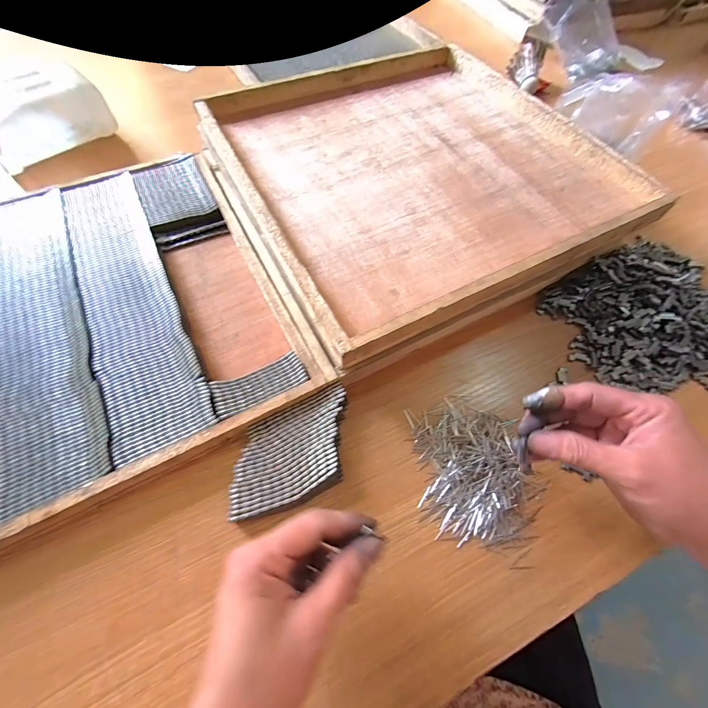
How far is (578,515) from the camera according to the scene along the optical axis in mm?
268

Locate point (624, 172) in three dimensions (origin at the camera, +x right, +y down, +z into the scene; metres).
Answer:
(0.304, -0.203, 0.357)

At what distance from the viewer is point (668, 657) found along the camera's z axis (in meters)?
0.790

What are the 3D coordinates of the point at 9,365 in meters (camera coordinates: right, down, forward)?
(-0.311, 0.011, 0.287)

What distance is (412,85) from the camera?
18.43 inches

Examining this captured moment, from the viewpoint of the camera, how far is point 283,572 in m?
0.164

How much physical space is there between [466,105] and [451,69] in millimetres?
115

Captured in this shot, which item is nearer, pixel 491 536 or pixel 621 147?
pixel 491 536

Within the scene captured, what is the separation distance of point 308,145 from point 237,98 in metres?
0.125

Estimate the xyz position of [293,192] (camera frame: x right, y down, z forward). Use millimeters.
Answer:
(-66, -175, 345)

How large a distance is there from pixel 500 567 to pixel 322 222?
13.44 inches

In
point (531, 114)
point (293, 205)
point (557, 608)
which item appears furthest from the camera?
point (531, 114)

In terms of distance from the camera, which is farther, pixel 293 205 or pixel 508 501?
pixel 293 205

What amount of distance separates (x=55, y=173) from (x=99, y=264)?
0.829ft

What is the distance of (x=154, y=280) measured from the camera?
0.334 metres

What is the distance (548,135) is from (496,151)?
82 mm

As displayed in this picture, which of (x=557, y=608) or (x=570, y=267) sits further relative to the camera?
(x=570, y=267)

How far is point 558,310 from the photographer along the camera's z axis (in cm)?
36.1

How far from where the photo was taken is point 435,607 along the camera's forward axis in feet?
0.757

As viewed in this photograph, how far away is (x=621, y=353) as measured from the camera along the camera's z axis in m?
0.329

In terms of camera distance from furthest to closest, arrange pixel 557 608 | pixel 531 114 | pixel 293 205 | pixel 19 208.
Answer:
pixel 531 114 → pixel 19 208 → pixel 293 205 → pixel 557 608

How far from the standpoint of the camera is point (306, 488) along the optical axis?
254 mm

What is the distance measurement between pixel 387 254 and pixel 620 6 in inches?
43.46
